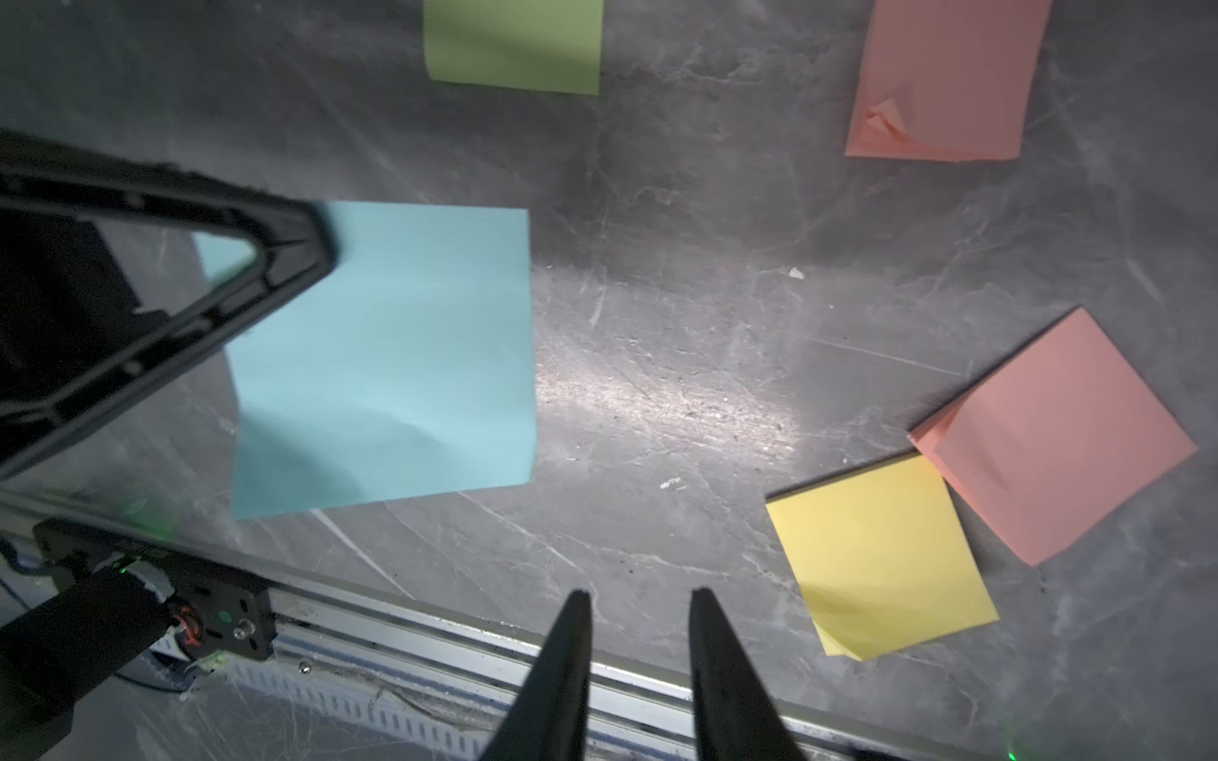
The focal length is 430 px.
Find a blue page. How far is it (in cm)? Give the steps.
Location: (382, 378)
Endpoints: (373, 202), (386, 499)
Size in pixels = √((386 − 373)² + (499 − 202)²) = 297 px
Actual size ≈ 7.5 cm
Depth = focal length × actual size / size in pixels = 430 × 7.5 / 297 = 10.9 cm
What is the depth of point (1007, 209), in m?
0.16
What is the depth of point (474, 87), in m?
0.18
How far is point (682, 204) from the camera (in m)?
0.18
